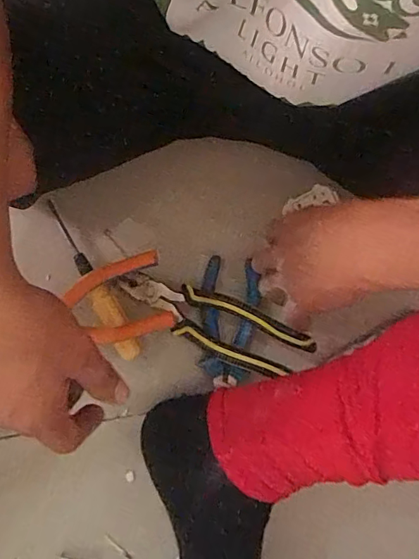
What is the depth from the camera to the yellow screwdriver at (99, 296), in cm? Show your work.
Edge pixels: (46, 202), (136, 358)
True size across the line of sight ≈ 18.5 cm
Apparent size = √((136 − 46)² + (358 − 202)²) = 180 px
Focal length ≈ 470 px
Distance from the camera = focal length × true size / apparent size = 470 × 18.5 / 180 = 48.3 cm
